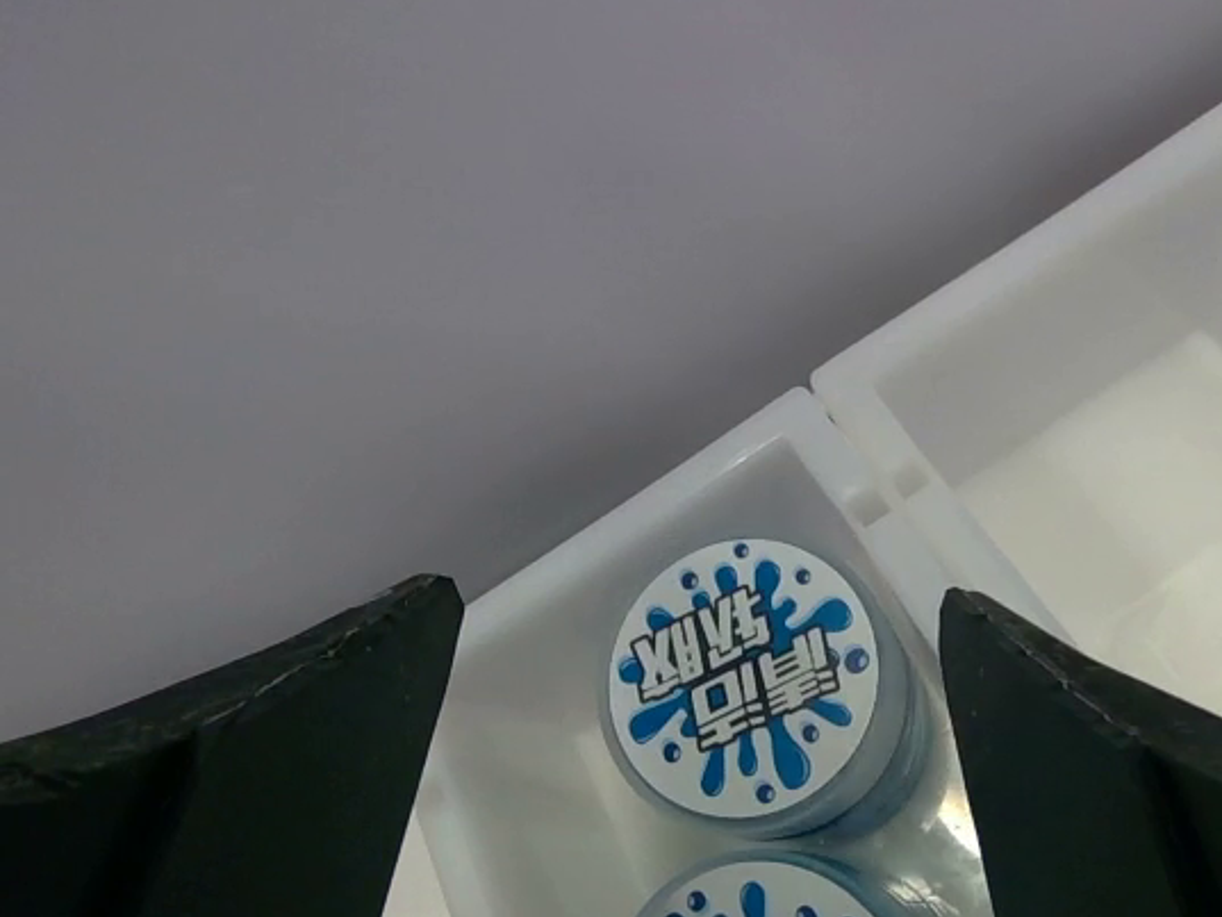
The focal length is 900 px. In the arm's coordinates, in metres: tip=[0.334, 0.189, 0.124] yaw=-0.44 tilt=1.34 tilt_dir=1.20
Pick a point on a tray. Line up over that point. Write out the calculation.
Tray: at (1138, 433)
Where the gripper would land: (753, 672)
Offset right in the picture ≈ 0.097 m
Offset up in the picture ≈ 0.081 m
Picture right, in the arm's axes = (cos(yaw), sin(yaw)) = (cos(-0.44), sin(-0.44)) = (0.905, -0.426)
Picture up, in the arm's axes = (-sin(yaw), cos(yaw)) = (0.426, 0.905)
Move = offset right * picture right + offset up * picture up = 0.097 * (0.905, -0.426) + 0.081 * (0.426, 0.905) = (0.122, 0.032) m
New position = tip + move = (0.334, 0.189) + (0.122, 0.032) = (0.456, 0.221) m
Length of the move = sqrt(0.122^2 + 0.032^2) = 0.126 m
Lined up already (within 0.02 m)? 0.126 >= 0.02, so no
